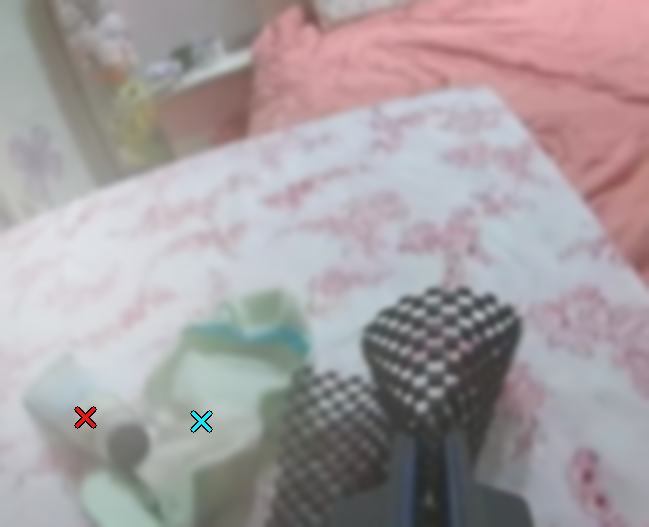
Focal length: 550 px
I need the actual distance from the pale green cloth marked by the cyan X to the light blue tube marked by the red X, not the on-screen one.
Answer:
4.9 centimetres.
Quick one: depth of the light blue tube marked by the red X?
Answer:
18.8 centimetres.
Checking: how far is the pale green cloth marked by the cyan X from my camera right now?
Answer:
18.0 centimetres.
